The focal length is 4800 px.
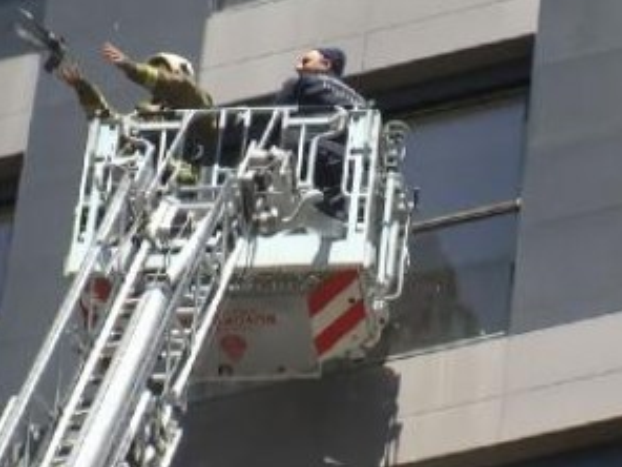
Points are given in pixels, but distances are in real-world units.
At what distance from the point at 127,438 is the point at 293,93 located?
15.5ft

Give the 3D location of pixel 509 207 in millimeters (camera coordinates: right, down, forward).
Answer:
(1682, -222, 40695)

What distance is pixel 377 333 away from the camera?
40.0 m

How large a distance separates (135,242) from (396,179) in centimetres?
247

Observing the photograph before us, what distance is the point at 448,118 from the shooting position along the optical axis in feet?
138

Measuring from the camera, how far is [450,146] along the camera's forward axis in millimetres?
41761

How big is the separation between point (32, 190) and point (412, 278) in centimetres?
410

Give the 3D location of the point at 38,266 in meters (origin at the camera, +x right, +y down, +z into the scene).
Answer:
(-2.40, 0.29, 42.37)

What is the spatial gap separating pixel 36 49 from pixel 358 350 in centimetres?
548

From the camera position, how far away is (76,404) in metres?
37.3

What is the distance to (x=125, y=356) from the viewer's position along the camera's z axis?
37.5 meters

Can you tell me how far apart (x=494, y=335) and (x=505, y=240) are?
107 cm

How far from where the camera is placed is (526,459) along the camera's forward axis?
39052 millimetres

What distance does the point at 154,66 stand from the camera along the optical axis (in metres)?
41.2

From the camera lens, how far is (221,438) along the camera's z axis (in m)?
40.5

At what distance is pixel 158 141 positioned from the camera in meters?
40.8

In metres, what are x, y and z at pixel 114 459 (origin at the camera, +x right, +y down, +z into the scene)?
(-1.52, 1.75, 37.11)

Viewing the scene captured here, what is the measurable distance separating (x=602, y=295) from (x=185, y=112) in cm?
408
